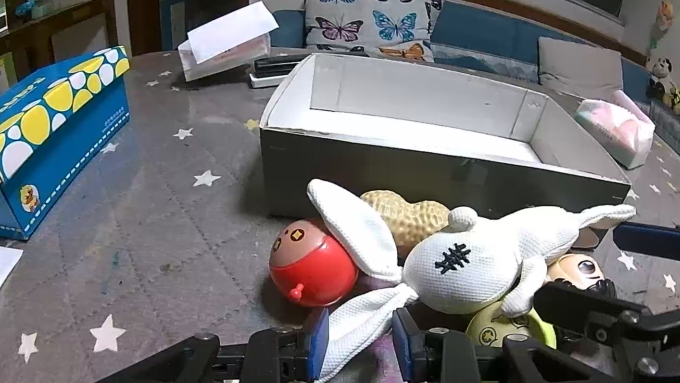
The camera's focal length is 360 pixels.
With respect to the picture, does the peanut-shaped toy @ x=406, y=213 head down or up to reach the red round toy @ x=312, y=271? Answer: Down
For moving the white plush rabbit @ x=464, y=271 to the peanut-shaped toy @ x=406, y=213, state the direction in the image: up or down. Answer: Up
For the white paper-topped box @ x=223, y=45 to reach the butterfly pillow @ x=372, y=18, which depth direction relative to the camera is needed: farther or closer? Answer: Farther
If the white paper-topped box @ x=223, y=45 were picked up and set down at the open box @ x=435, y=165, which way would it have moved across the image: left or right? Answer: Right
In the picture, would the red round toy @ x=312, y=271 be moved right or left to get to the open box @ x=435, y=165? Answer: Right
